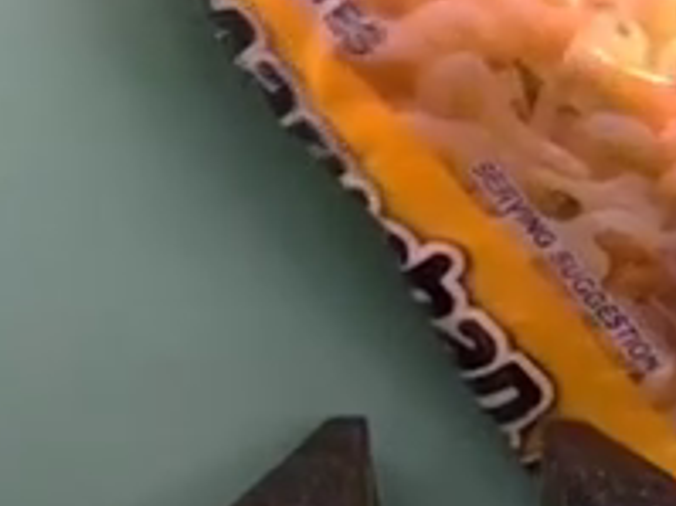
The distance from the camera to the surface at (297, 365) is 100 millimeters.
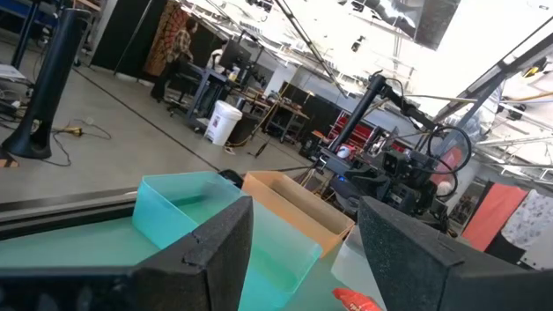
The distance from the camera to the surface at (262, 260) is 472 millimeters.
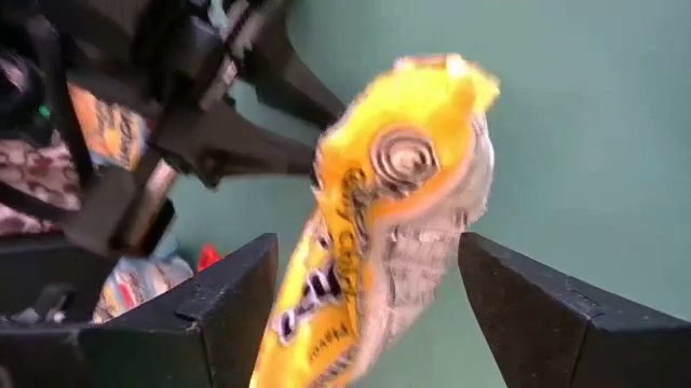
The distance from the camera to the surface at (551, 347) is 67 millimeters.
